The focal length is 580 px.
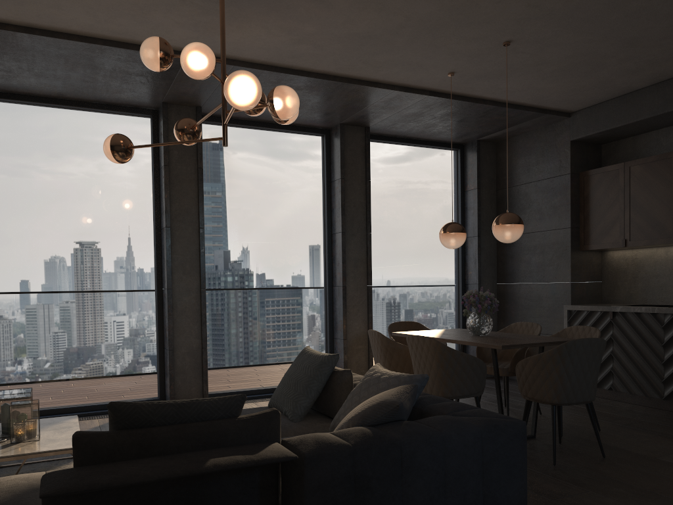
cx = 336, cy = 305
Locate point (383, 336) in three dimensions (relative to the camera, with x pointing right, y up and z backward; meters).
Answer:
(0.37, -0.24, -4.62)

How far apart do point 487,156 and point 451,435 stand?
5685mm

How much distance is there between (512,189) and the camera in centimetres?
719

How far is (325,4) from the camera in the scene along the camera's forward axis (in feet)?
12.6

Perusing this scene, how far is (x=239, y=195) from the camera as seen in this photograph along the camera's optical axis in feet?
20.6

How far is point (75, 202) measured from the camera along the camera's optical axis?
5.57m

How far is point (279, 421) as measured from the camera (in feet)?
7.81

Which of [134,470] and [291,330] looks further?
[291,330]

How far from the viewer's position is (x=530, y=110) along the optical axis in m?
6.11

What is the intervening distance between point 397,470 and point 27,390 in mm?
2625

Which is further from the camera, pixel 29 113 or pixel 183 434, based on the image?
pixel 29 113

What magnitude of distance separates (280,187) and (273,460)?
4.76m

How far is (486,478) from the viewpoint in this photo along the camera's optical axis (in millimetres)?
2522

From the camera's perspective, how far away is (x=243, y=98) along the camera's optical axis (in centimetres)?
284

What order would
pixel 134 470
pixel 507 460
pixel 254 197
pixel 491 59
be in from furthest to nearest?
pixel 254 197 > pixel 491 59 > pixel 507 460 > pixel 134 470

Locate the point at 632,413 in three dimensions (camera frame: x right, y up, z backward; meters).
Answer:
(2.70, -0.98, -5.29)

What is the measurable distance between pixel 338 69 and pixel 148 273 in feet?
8.89

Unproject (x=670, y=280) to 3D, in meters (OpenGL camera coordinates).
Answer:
(3.39, 0.26, -5.89)

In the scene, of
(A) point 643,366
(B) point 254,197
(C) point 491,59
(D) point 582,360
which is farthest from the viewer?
(B) point 254,197

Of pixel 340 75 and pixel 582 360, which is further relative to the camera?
pixel 340 75

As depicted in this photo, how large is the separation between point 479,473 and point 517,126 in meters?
5.24

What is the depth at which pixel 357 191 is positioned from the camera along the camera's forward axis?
21.6 ft

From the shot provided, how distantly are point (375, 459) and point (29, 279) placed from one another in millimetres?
4430
